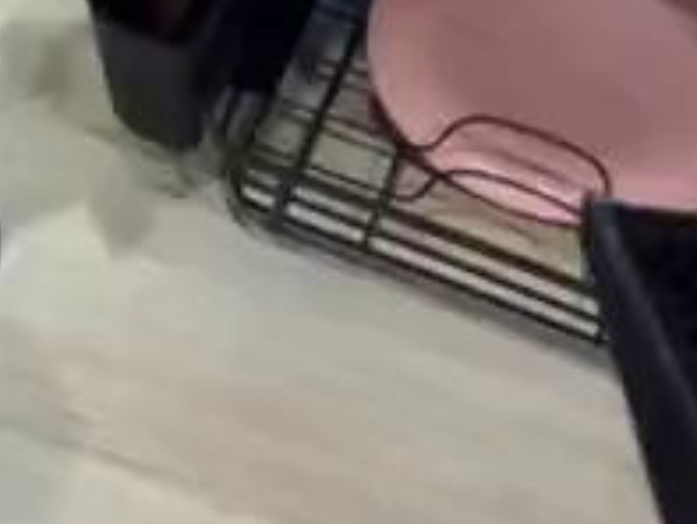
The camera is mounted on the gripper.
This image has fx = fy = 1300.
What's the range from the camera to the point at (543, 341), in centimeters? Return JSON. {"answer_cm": 58.7}
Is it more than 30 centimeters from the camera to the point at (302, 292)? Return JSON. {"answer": true}
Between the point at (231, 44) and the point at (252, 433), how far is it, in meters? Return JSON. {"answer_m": 0.163}
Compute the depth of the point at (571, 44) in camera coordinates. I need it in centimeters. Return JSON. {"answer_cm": 54.1}
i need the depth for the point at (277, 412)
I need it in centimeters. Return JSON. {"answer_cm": 55.6}
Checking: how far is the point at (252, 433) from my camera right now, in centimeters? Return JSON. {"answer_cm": 55.1}
